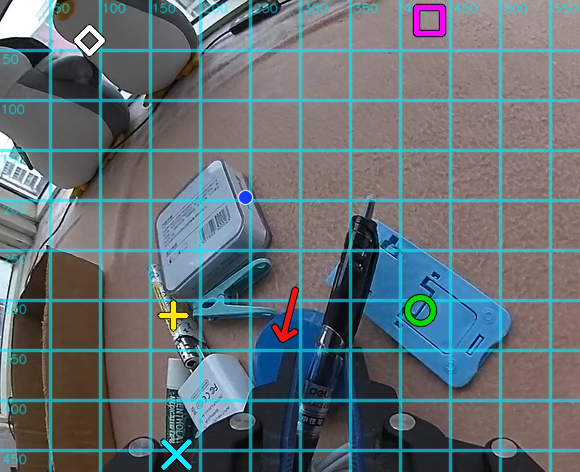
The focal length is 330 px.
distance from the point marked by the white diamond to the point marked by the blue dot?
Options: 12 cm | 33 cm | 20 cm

33 cm

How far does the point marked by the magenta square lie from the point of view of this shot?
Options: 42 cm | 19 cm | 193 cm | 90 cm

19 cm

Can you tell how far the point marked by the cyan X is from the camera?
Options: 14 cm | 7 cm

7 cm

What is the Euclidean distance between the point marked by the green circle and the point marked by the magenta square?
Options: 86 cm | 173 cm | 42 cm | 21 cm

21 cm

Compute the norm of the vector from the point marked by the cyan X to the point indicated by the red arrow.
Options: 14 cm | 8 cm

8 cm

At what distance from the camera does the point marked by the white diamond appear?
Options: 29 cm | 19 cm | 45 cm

29 cm

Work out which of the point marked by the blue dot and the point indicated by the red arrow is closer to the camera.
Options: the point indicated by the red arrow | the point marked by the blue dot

the point indicated by the red arrow

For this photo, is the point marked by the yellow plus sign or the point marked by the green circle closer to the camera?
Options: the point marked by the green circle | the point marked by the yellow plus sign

the point marked by the green circle

